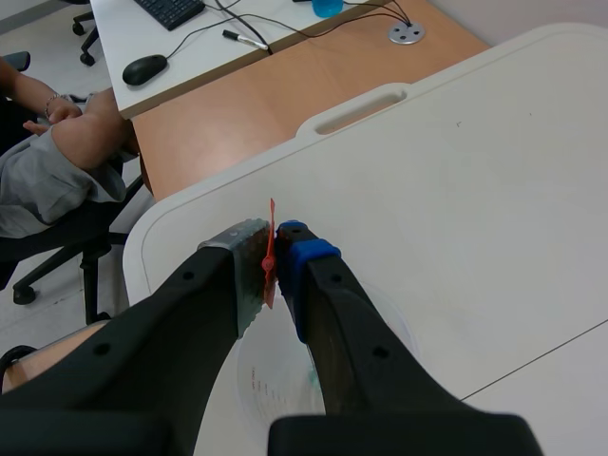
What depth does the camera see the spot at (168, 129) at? 29.4 inches
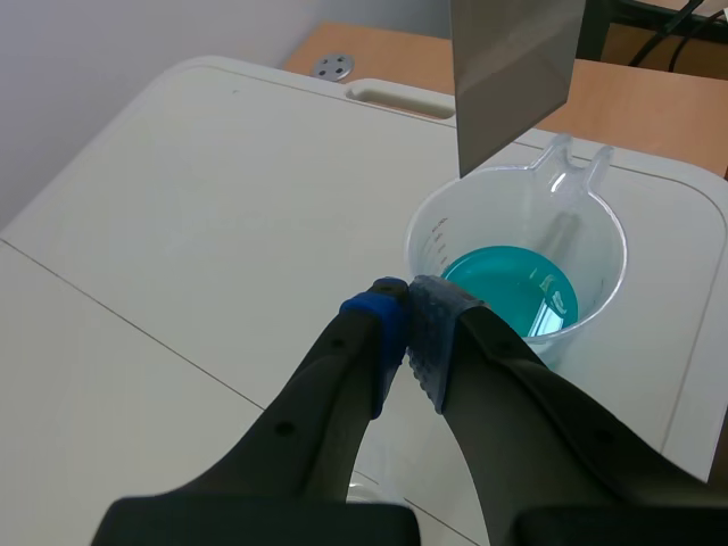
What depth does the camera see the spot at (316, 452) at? 2.6 inches
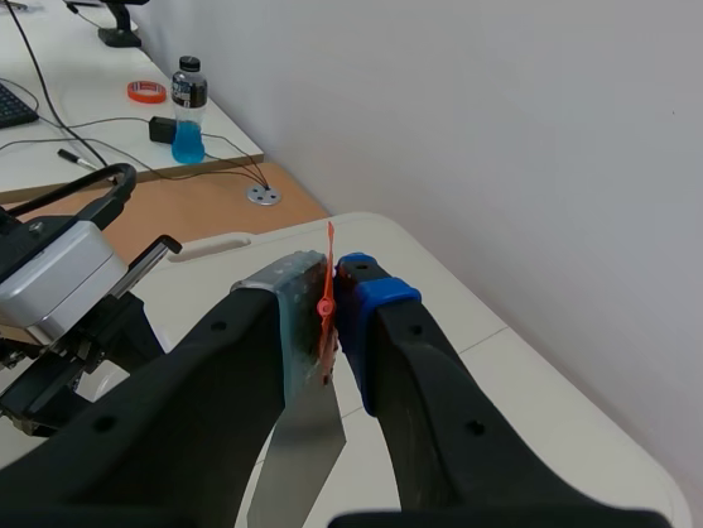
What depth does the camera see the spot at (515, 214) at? 28.3 inches
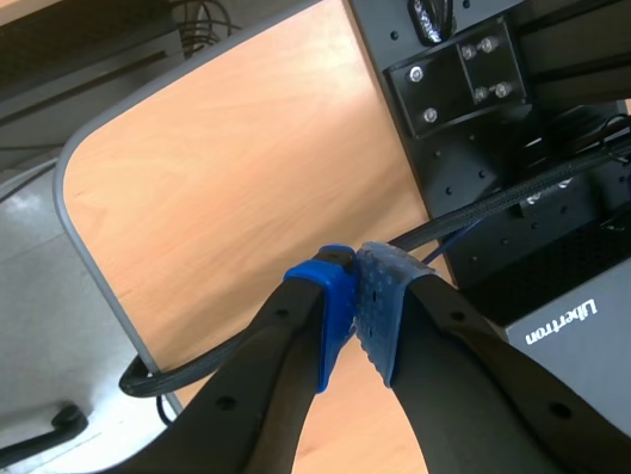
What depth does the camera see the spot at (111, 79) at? 21.2 inches
